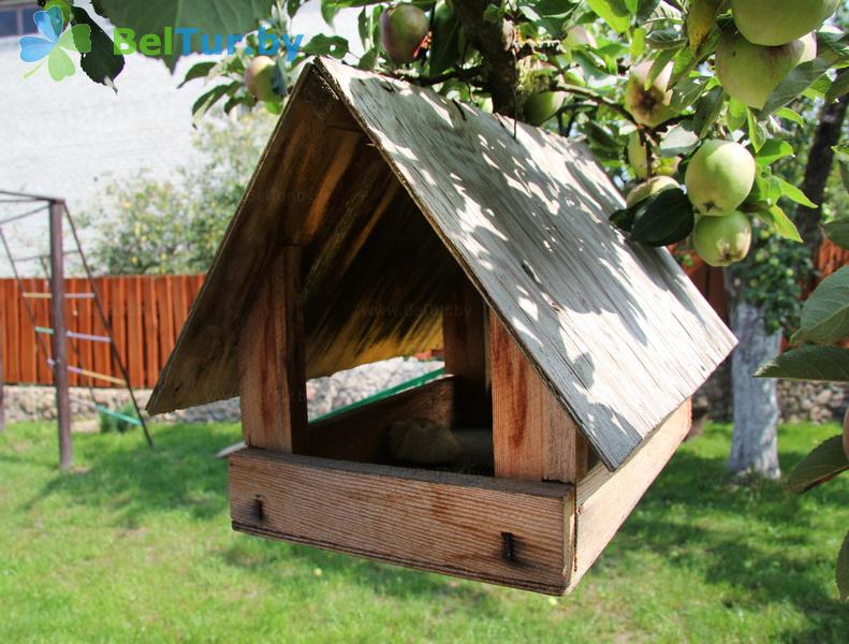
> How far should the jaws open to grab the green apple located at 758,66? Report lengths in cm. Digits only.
6.7
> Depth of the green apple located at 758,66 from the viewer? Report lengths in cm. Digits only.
76.3
